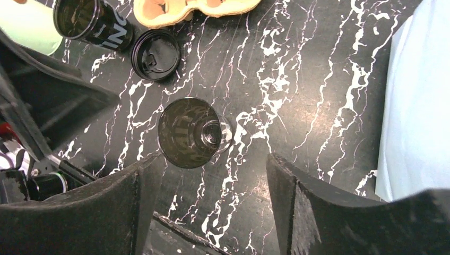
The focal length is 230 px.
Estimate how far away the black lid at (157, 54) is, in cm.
41.8
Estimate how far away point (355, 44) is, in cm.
31.3
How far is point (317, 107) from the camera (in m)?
0.325
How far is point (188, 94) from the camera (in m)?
0.390
